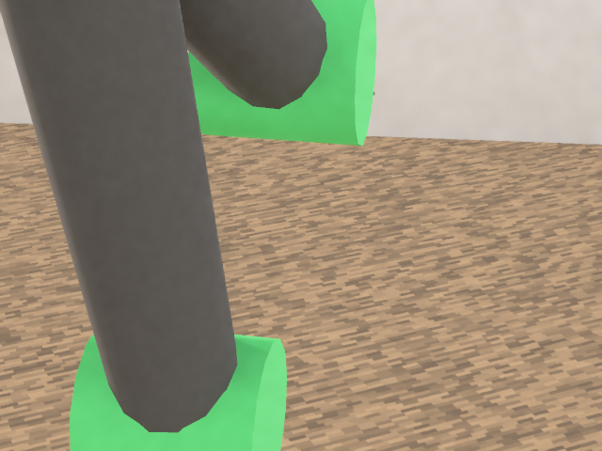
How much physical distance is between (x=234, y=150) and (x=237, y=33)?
315.6cm

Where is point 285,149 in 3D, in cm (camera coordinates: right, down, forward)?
(-4.6, -22.4, 369.8)

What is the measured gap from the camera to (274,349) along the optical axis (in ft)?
1.99

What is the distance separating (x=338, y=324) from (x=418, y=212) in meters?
0.62

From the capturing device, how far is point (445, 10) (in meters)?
3.60

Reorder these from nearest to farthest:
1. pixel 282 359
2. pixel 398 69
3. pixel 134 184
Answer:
1. pixel 134 184
2. pixel 282 359
3. pixel 398 69

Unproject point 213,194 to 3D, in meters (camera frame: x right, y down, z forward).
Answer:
(-0.240, -0.083, 3.410)

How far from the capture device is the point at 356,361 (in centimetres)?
264.5

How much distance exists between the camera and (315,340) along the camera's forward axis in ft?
8.93

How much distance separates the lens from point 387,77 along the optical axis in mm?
3707

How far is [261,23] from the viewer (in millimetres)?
548

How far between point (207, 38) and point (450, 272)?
250.1cm

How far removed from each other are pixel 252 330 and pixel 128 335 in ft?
7.35

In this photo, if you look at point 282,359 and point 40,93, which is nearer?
point 40,93

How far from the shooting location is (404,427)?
2427mm

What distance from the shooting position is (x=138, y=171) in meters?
0.46

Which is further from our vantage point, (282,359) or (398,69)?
(398,69)

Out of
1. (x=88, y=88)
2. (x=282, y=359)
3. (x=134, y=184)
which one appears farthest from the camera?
(x=282, y=359)

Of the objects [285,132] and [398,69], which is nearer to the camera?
[285,132]

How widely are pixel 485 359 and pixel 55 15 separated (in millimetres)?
2316

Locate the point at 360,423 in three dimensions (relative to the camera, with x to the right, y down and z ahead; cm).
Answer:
(11.6, 38.6, 244.2)

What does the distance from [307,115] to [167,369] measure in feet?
0.56

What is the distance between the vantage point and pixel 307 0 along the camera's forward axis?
597 mm
